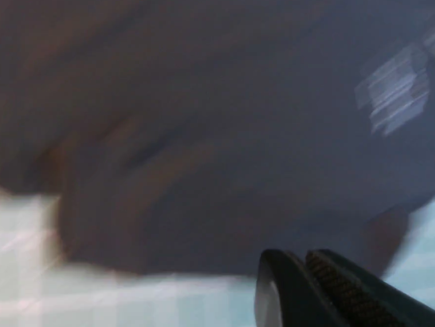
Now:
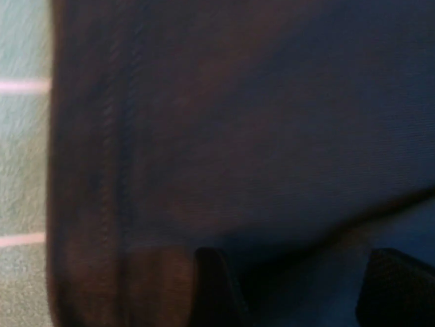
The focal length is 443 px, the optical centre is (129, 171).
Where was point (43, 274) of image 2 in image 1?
out of view
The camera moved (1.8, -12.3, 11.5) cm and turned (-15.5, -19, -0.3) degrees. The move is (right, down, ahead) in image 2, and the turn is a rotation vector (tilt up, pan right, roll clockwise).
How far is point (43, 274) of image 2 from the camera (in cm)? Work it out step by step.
Match in image 1: out of view, so can't triangulate
Depth by eye: about 12.3 cm
